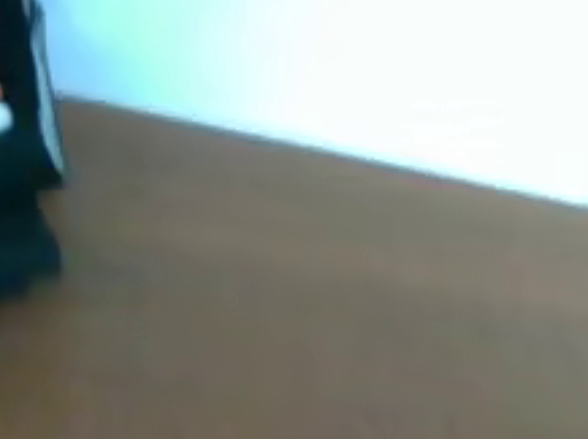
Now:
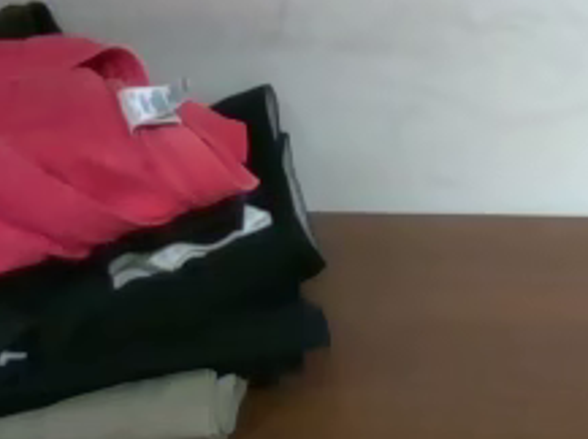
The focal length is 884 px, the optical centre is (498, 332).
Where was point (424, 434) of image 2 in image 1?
[151, 375]
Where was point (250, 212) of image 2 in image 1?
out of view
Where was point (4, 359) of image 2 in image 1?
out of view
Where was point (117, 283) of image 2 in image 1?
out of view
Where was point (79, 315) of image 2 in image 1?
out of view
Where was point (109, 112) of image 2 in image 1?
out of view
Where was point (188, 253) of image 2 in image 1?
out of view
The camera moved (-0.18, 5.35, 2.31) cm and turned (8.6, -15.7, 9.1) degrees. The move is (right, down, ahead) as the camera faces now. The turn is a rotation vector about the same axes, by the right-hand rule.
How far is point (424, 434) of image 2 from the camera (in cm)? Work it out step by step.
Match in image 1: (151, 375)
Lens distortion: small
Corrected for the turn = (151, 375) rotated by (-8.6, 15.7, -9.1) degrees = (425, 537)
Parallax in y = 537 - 434 = 103 px
Pixels from centre = 537 - 332 = 205 px
Depth = (focal length * move down - pixels from centre * move ahead) / parallax = (884 * 5.35 - 205 * 2.31) / 103 = (4729.4 - 473.55) / 103 = 4255.85 / 103 = 41.3 cm
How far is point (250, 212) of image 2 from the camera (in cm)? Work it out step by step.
Match in image 1: out of view, so can't triangulate
Estimated depth ~ 44.6 cm
